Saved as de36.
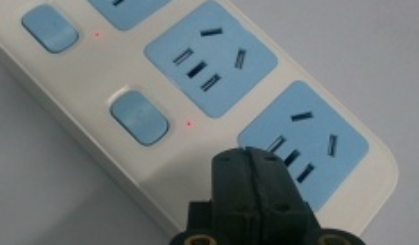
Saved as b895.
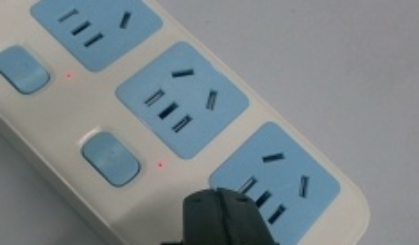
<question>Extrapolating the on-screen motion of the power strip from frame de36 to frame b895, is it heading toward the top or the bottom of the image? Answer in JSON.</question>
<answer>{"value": "the bottom"}</answer>
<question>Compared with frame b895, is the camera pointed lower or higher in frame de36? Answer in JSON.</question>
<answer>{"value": "lower"}</answer>
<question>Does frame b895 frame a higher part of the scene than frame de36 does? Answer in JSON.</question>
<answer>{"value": "yes"}</answer>
